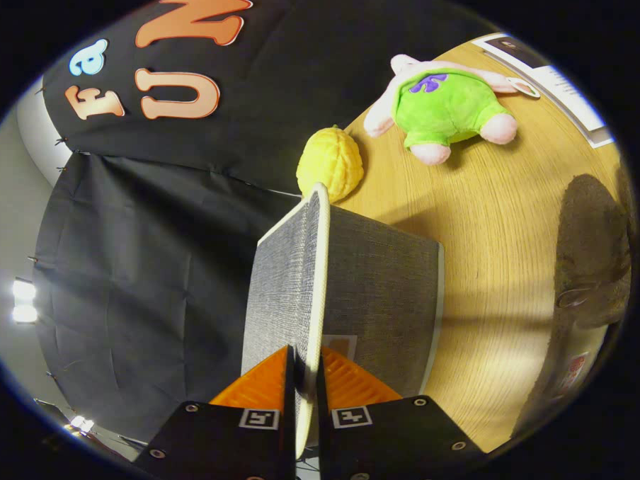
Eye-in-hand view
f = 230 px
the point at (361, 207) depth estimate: 16.9 in
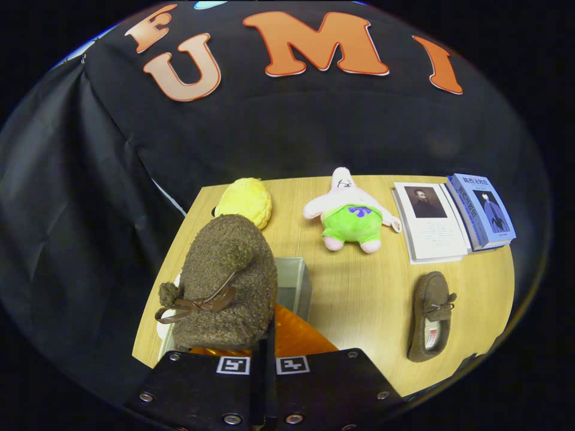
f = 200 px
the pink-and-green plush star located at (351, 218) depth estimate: 15.1 in
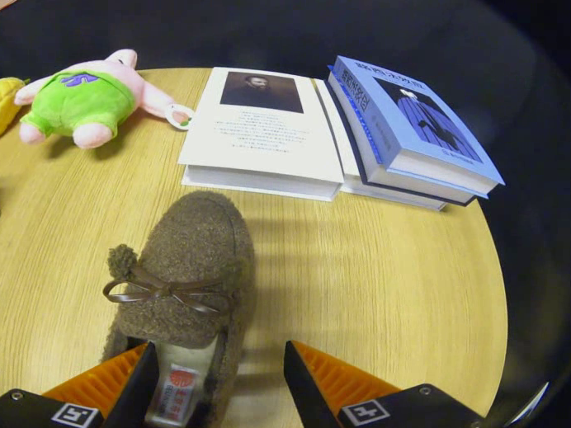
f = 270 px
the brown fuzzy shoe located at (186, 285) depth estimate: 5.5 in
